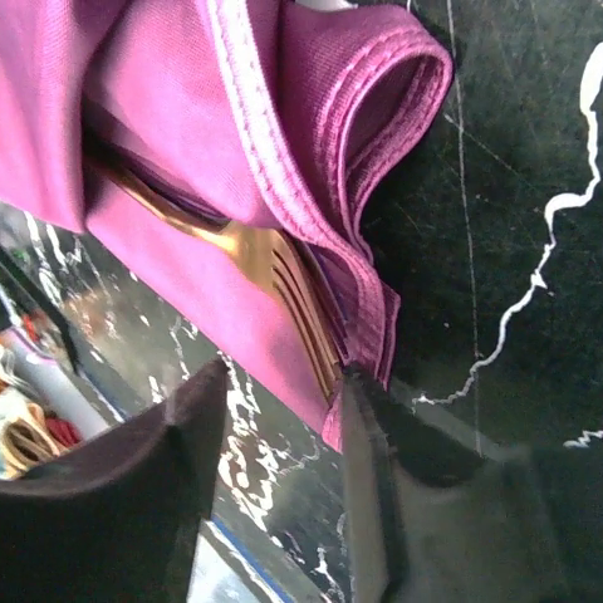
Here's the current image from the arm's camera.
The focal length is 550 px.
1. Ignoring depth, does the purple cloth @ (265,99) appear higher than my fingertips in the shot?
Yes
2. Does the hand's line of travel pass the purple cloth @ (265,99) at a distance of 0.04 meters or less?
No
